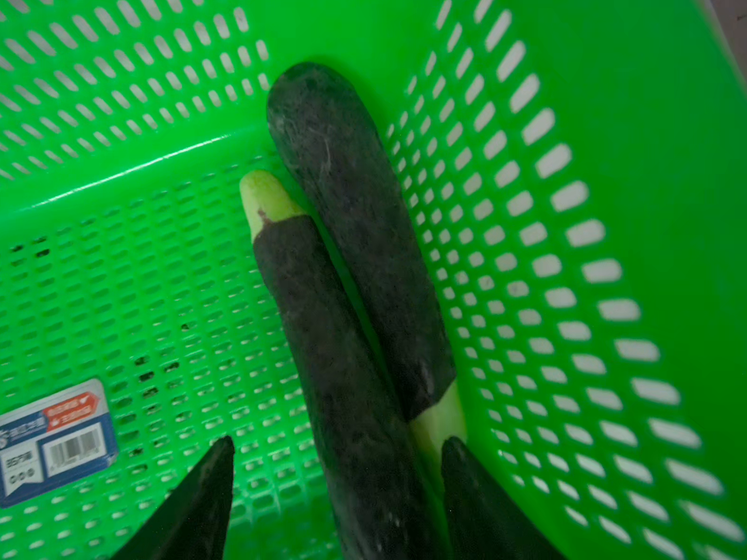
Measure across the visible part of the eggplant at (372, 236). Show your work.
Actual size ≈ 13.3 cm
Edges: (292, 67), (465, 430)
Size in the image = √((465 − 292)² + (430 − 67)²) = 402 px
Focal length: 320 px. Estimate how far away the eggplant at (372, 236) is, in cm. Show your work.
Depth = focal length × actual size / size in the image = 320 × 13.3 / 402 = 10.6 cm
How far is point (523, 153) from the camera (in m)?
0.076
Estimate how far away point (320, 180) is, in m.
0.113
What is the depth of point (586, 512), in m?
0.089
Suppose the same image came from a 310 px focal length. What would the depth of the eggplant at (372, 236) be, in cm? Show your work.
Depth = focal length × actual size / size in the image = 310 × 13.3 / 402 = 10.3 cm
